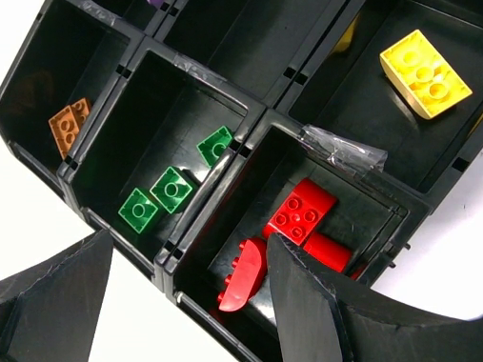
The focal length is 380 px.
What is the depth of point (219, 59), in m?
0.362
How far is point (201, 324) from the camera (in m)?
0.311
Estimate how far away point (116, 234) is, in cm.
34.2
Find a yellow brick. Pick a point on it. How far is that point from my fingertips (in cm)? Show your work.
Where the fingertips would meet: at (187, 241), depth ≈ 14.9 cm
Yellow brick: at (414, 67), depth ≈ 28.1 cm
Forward = object depth − fingertip depth = 28.1 − 14.9 = 13.2 cm
Right of the fingertips ≈ 16.8 cm
Down from the fingertips ≈ -11.5 cm
Distance = √(forward² + right² + down²) = √(13.2² + 16.8² + (-11.5)²) = 24.3 cm
